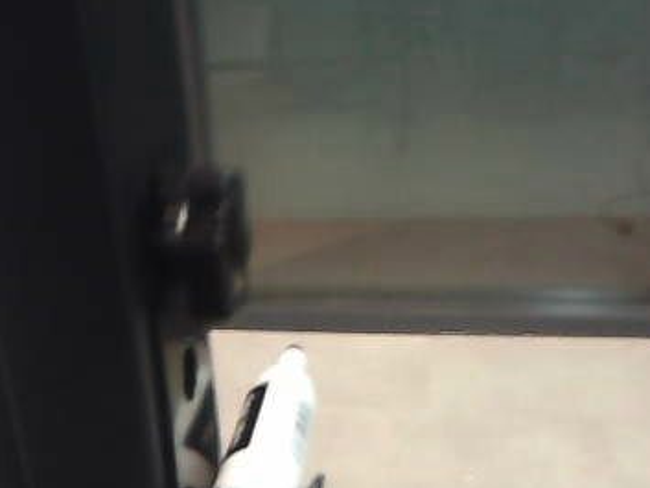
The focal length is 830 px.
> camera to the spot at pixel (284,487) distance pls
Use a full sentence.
From where the picture was taken, the spot at pixel (284,487) is about 13.6 centimeters away.
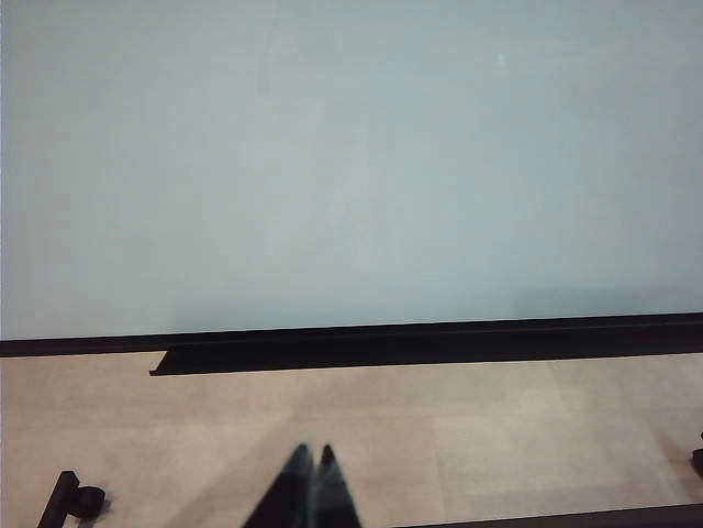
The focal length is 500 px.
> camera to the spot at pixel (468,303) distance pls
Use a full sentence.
From where the picture was taken, the spot at pixel (468,303) is about 41.6 centimeters away.
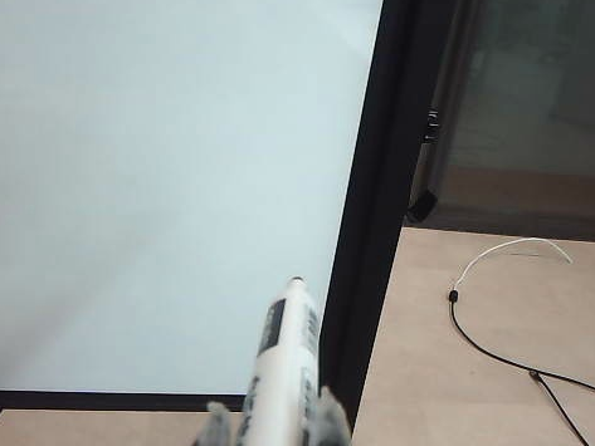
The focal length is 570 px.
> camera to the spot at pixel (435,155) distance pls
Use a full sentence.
From where the picture was taken, the spot at pixel (435,155) is about 225.6 centimeters away.
